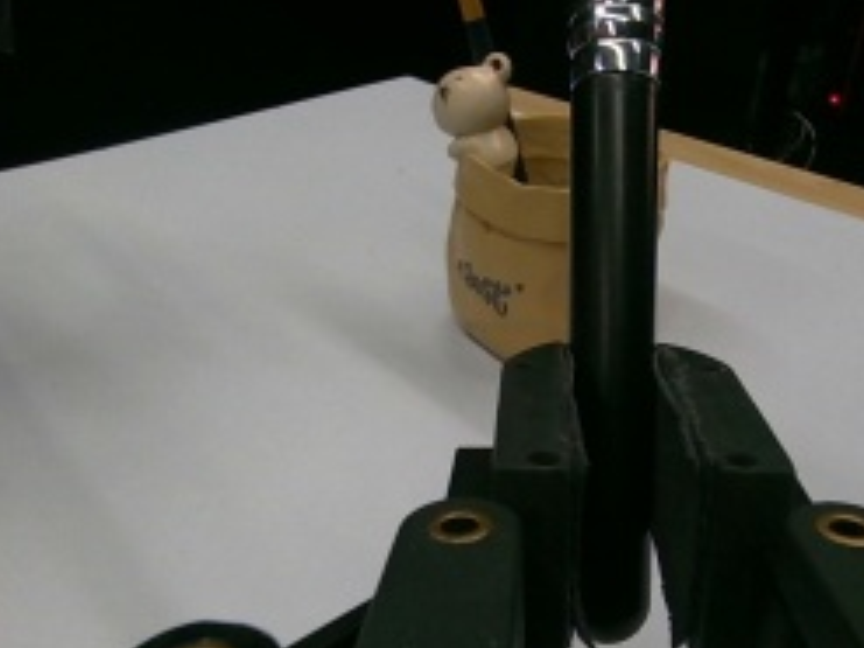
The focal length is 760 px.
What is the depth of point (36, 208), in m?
0.402
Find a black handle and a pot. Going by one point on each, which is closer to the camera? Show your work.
Black handle: at (610, 278), depth ≈ 8.6 cm
Pot: at (505, 257), depth ≈ 26.3 cm
Comparison: 8.6 < 26.3
Answer: black handle
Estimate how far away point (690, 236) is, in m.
0.390
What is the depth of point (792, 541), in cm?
6.6
